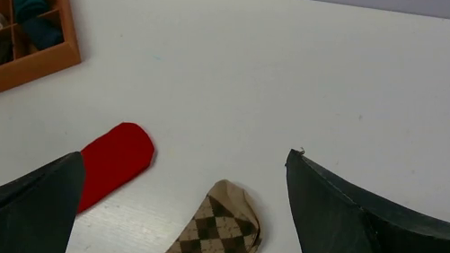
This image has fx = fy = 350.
Is the red sock located at x=115, y=157 farther from the right or left edge of the photo? right
Would taping a card over the left half of the image leave the red sock located at x=115, y=157 mostly uncovered? no
